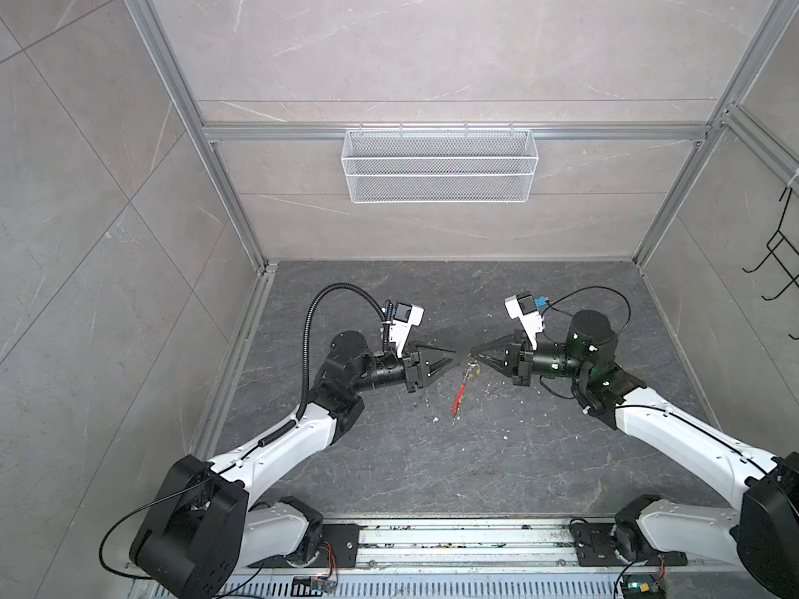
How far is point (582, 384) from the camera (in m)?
0.623
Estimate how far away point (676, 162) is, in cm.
101.0
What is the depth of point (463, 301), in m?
1.133
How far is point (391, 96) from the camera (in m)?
0.889
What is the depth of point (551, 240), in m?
1.202
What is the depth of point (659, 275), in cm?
120.2
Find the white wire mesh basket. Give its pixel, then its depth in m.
(417, 175), 0.948 m
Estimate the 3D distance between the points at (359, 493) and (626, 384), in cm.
55.9
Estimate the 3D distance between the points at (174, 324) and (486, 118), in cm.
83.7
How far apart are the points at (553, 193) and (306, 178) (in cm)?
65.6
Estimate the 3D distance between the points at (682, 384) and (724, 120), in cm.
61.6
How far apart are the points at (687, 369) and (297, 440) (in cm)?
99.5
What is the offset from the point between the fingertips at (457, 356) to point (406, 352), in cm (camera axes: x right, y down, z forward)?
-8.7, -1.4, -4.6
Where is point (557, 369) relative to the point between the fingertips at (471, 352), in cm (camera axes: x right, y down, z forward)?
14.3, 2.5, -3.0
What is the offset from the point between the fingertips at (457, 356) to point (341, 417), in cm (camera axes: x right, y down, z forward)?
-18.3, 7.8, -10.4
